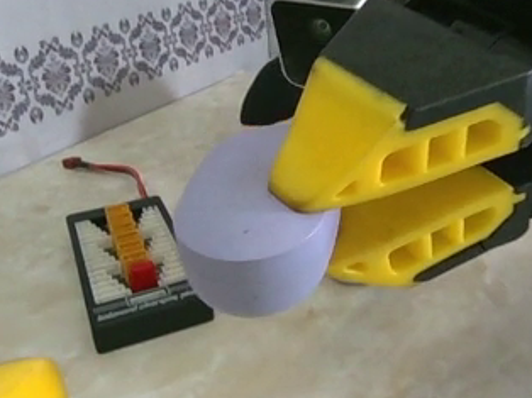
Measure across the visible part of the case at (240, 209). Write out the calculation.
Physical span ≈ 4.9 cm
Endpoints: (208, 155), (298, 304)
Apparent span = √((298 - 208)² + (304 - 155)²) = 174 px
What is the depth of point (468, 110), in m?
0.164
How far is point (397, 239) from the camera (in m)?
0.187
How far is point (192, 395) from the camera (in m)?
0.336
